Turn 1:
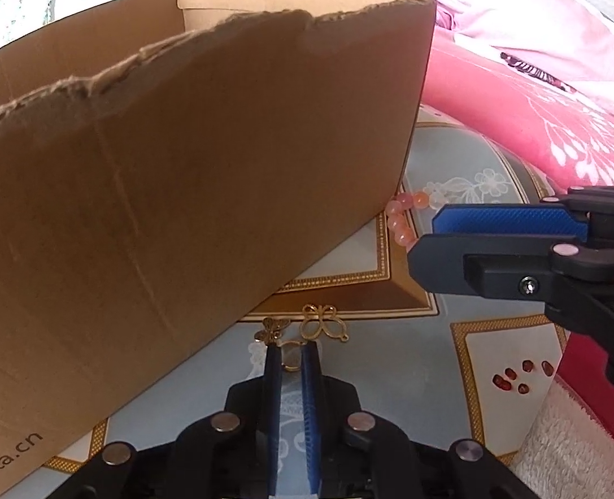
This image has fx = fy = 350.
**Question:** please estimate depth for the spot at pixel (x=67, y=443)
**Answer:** 9.3 centimeters.

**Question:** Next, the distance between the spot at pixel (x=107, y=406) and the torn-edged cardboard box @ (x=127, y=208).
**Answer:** 8.0 centimeters.

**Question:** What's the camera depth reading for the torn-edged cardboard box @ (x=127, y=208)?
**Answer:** 7.0 centimeters.

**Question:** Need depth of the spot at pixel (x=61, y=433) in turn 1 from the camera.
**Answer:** 8.8 centimeters.

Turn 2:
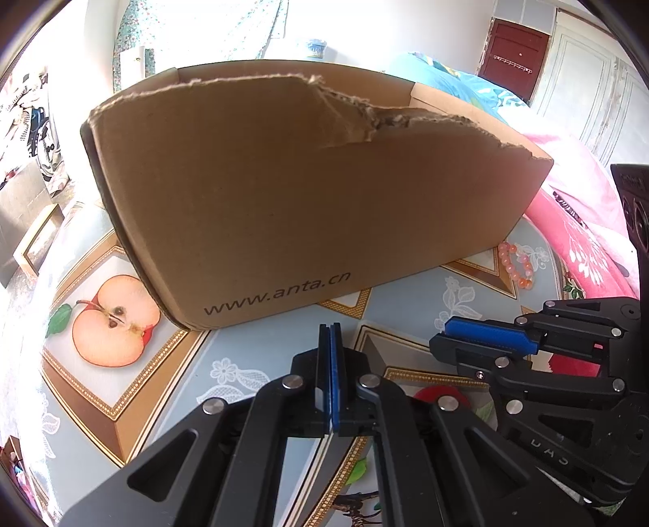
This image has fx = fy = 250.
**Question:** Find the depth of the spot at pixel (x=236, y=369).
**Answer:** 11.3 centimeters.

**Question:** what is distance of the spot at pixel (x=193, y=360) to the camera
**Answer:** 11.1 centimeters.

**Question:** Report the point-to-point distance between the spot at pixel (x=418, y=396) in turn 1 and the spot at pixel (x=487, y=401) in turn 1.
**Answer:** 3.1 centimeters.

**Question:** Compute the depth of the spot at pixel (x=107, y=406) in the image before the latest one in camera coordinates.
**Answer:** 10.1 centimeters.

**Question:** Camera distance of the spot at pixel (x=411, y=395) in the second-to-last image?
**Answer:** 12.2 centimeters.

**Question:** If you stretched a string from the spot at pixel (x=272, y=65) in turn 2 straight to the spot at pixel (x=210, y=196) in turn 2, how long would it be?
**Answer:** 23.4 centimeters.

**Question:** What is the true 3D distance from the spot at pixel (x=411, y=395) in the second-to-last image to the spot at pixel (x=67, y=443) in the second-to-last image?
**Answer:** 13.6 centimeters.

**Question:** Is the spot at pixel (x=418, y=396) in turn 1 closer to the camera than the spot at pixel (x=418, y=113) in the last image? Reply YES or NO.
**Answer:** NO.

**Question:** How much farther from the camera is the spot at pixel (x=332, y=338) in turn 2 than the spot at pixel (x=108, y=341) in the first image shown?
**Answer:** 2.5 centimeters.

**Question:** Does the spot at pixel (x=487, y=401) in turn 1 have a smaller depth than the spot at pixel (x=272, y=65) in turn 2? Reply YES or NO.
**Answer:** YES.

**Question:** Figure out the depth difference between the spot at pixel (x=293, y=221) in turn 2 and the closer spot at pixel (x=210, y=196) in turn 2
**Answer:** 2.2 centimeters.

